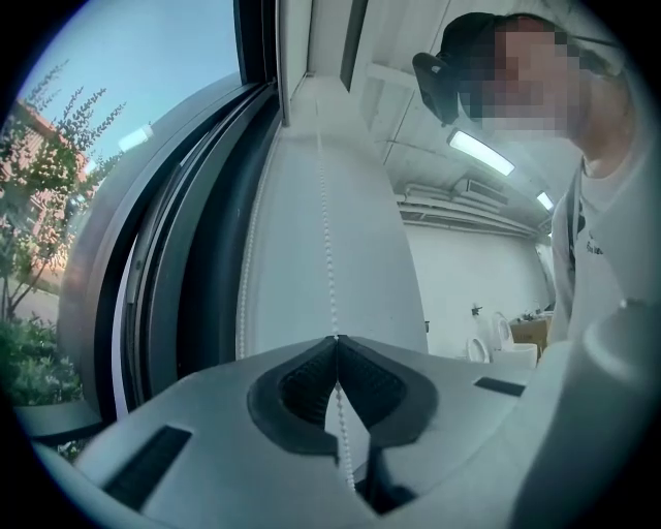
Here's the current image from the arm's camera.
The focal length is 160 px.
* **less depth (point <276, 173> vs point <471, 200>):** point <276, 173>
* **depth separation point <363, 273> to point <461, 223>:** 1956 mm
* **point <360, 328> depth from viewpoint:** 165 mm
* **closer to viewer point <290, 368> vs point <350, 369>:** point <290, 368>
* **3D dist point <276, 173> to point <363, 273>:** 218 mm
